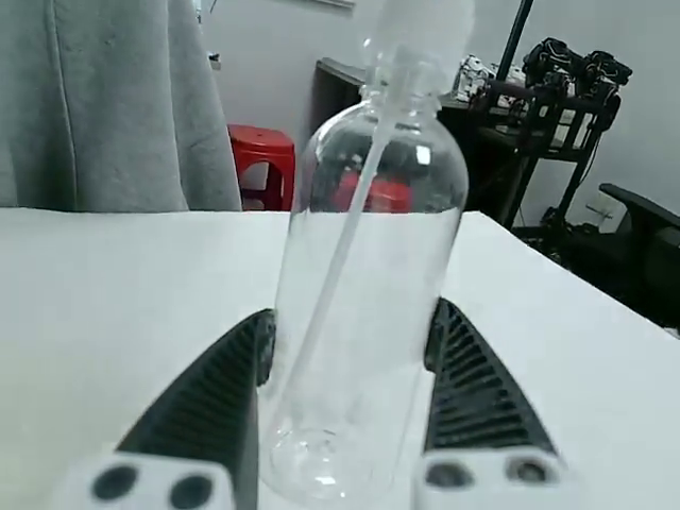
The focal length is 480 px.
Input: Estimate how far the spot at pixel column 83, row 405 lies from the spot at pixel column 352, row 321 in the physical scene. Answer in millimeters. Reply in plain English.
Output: 175 mm or so.
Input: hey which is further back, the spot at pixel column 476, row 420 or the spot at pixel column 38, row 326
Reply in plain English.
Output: I think the spot at pixel column 38, row 326.
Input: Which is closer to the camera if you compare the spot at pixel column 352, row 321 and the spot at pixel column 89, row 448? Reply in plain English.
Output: Looks like the spot at pixel column 352, row 321.
